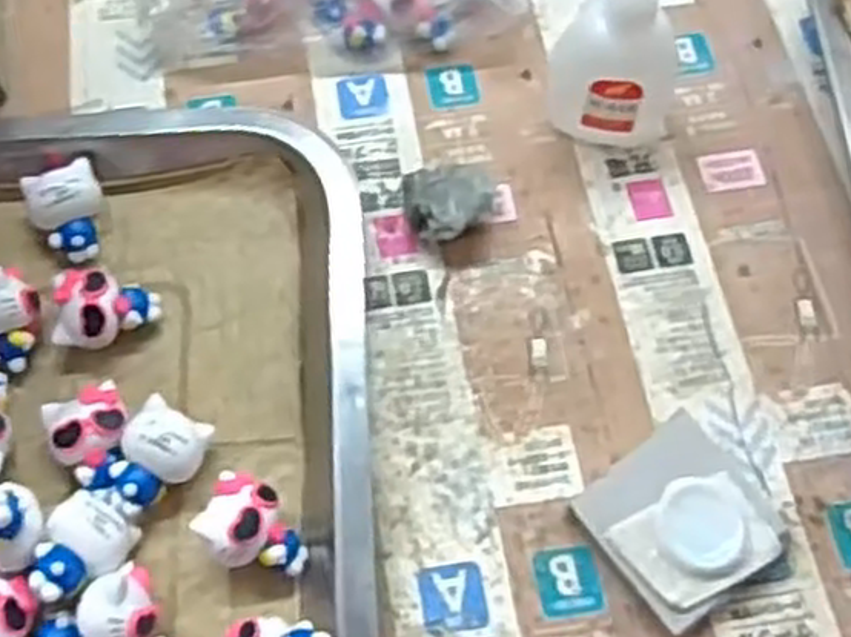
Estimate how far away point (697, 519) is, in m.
0.336
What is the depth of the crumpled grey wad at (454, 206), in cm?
39.8
